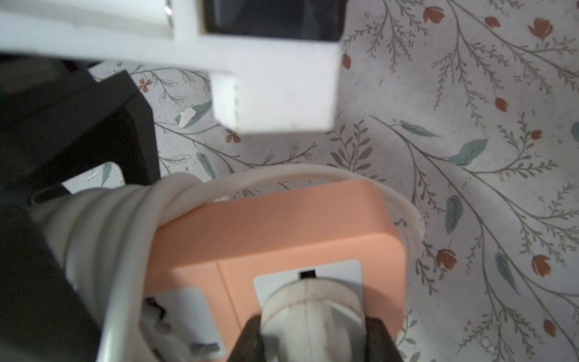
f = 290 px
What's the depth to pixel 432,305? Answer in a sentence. The distance from the camera to pixel 432,305 is 165 millimetres.
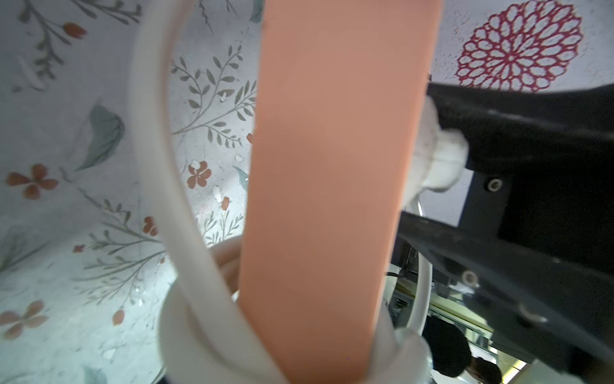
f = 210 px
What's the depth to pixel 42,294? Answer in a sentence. The distance from the camera to pixel 42,294 is 86 millimetres.
